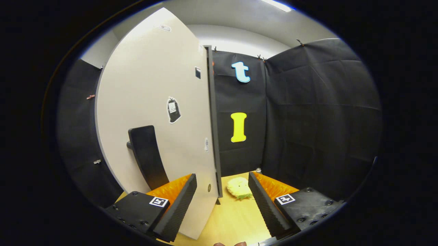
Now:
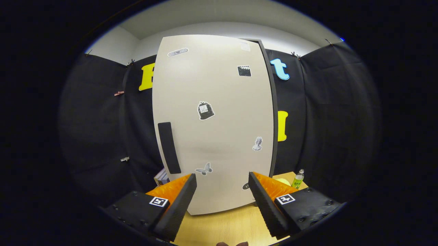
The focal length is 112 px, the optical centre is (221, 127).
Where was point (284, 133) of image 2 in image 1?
[243, 134]
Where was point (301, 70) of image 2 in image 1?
[264, 72]
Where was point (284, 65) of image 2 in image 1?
[246, 68]
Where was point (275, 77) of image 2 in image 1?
[235, 80]
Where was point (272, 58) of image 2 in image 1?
[235, 62]
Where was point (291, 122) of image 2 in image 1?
[250, 123]
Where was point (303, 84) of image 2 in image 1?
[265, 86]
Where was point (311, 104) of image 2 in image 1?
[272, 105]
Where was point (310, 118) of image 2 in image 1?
[270, 118]
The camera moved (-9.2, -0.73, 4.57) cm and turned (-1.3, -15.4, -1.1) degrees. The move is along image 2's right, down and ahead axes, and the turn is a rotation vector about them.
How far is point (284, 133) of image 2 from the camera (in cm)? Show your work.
Match in image 1: (243, 134)
Lens distortion: too large to triangulate
Depth by eye ≈ 86.5 cm
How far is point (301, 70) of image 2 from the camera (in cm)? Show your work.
Match in image 1: (264, 72)
Lens distortion: too large to triangulate
Depth by eye ≈ 75.4 cm
